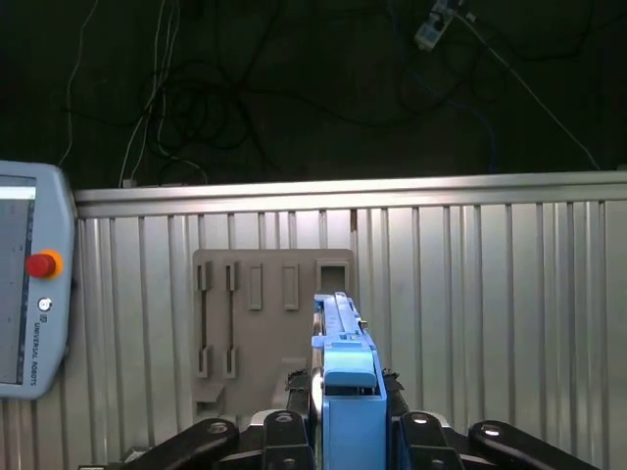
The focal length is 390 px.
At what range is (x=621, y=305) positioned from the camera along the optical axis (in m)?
0.49

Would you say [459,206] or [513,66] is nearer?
[459,206]

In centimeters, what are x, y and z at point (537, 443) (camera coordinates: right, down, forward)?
(5.9, 5.3, 10.1)

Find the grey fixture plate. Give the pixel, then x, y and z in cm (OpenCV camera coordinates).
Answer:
(257, 334), at (-7.2, 12.1, 49.8)

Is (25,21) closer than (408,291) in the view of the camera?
No

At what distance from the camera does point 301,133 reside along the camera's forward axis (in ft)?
4.36

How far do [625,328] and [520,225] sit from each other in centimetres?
19.0

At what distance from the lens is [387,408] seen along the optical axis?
12.7 centimetres

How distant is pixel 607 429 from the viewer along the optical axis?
49.7cm

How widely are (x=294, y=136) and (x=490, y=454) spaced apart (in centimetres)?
130.0

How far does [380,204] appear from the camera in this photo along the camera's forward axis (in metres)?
0.50

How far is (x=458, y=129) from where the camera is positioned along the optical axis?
4.328 ft

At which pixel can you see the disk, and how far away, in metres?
(338, 323), 0.187 metres

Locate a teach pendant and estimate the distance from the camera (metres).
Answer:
(29, 284), 0.474 metres

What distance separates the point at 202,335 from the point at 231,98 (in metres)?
1.05

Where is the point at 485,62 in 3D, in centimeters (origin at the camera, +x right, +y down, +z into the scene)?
(58.5, -60.4, 130.4)

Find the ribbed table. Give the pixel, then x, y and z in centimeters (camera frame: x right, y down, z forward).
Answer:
[491, 294], at (23.0, 7.0, 49.8)

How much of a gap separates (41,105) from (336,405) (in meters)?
1.67

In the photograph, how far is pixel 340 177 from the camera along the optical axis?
1.34 m

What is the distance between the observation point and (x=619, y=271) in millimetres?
494
